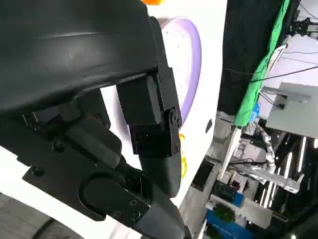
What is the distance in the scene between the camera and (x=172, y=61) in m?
0.30
